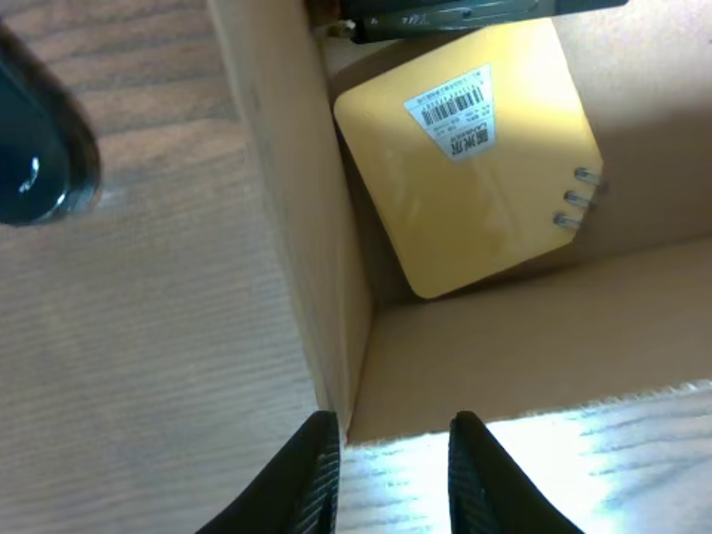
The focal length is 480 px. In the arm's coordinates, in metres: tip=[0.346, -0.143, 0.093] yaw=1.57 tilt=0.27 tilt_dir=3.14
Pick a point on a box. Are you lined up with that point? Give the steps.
Box: pixel (700, 287)
Where the gripper would land: (385, 403)
Error right in the image ~ 0.094 m
Error up in the image ~ 0.020 m
Image right, in the arm's axes = (cos(yaw), sin(yaw)) = (cos(1.57), sin(1.57)) = (0.001, 1.000)
Image up, in the arm's axes = (-sin(yaw), cos(yaw)) = (-1.000, 0.001)
Move = error right * image right + error up * image up = 0.094 * (0.001, 1.000) + 0.020 * (-1.000, 0.001) = (-0.020, 0.094) m
New position = tip + move = (0.346, -0.143) + (-0.020, 0.094) = (0.326, -0.049) m
Length of the move = sqrt((-0.020)**2 + 0.094**2) = 0.096 m
Lined up (within 0.02 m)? 0.096 >= 0.02, so no
